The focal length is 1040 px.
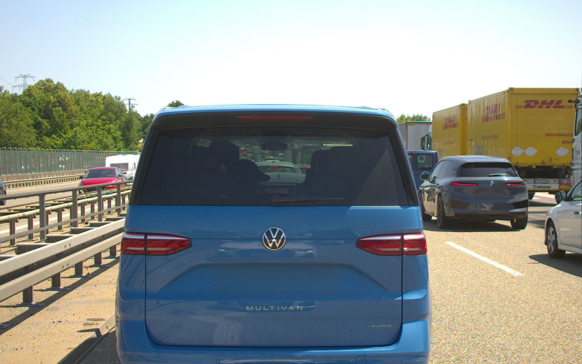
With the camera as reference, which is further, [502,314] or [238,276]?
[502,314]

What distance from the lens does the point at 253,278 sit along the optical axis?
5.71 metres

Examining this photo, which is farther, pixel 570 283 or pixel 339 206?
pixel 570 283

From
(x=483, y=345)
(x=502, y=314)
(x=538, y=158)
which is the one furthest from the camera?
(x=538, y=158)

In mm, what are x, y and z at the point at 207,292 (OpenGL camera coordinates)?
(-448, -621, -5671)

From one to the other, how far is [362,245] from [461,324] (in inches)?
182

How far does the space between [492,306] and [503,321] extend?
0.94m

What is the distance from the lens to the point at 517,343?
8.93 metres

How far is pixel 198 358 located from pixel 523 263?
11.2 meters

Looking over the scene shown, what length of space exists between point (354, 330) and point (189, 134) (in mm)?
1410

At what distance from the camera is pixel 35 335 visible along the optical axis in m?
8.56

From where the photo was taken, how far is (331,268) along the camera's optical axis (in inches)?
222

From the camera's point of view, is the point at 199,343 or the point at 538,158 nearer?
the point at 199,343

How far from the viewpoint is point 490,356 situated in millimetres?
8176

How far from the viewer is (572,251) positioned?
16.0 m

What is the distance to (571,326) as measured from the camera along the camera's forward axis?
9.83 meters

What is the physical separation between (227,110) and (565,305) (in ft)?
21.4

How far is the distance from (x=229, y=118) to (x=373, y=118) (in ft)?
2.68

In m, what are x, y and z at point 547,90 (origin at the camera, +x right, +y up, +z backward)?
(8.84, 2.98, -35.50)

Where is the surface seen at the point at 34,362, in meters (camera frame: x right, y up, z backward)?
(-1.85, -1.33, -7.54)

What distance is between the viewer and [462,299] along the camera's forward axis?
11.7m

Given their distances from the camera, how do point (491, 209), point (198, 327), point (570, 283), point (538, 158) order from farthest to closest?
1. point (538, 158)
2. point (491, 209)
3. point (570, 283)
4. point (198, 327)

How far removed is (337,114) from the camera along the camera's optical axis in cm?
574
